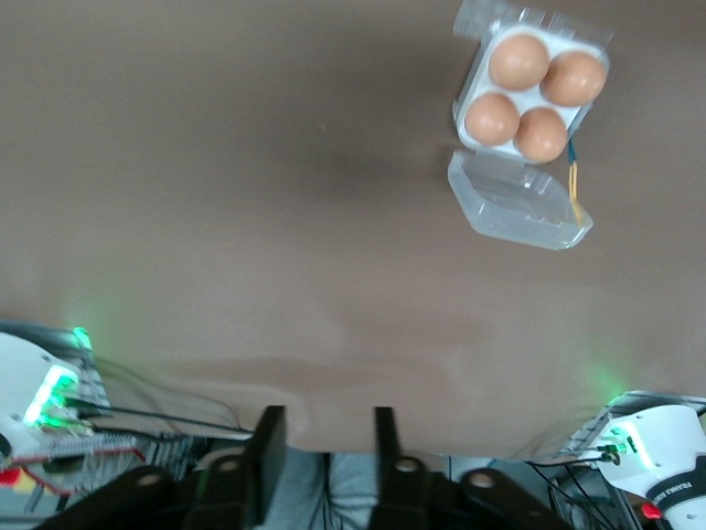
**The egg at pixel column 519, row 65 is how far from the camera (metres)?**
approx. 0.313 m

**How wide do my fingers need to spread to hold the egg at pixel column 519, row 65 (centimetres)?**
approx. 4.3 cm

